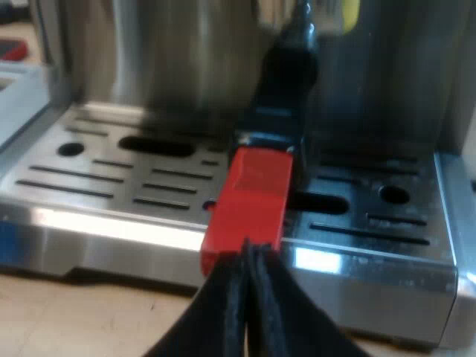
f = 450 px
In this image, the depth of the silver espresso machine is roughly 12.2 inches.
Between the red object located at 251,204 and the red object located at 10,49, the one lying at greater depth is the red object located at 10,49.
